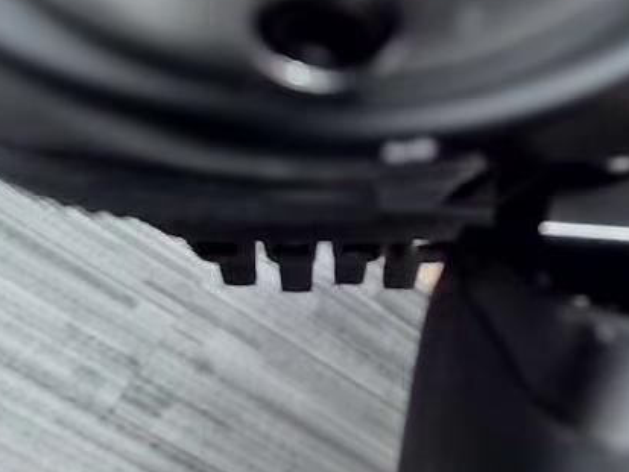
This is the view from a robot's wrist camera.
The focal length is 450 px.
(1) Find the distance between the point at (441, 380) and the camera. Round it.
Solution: 6 cm.
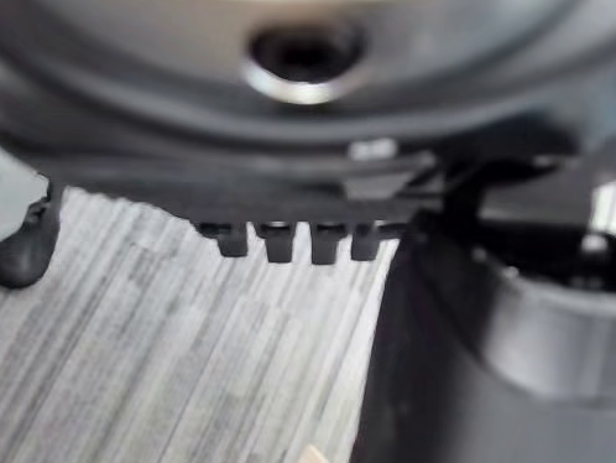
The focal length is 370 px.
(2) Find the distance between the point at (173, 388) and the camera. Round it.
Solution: 47 cm.
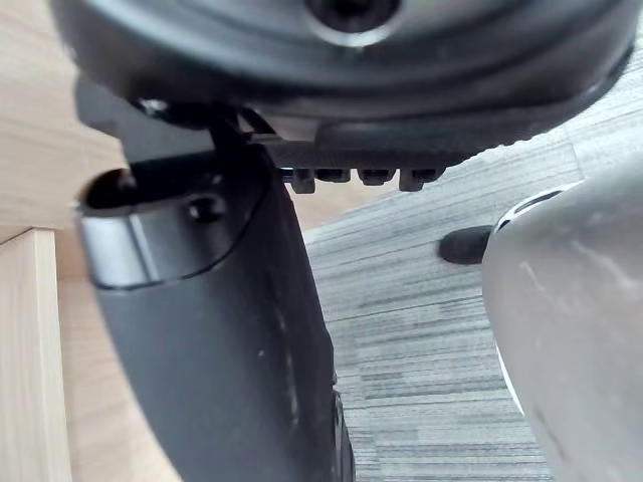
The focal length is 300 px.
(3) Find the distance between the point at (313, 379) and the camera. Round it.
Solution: 7 cm.
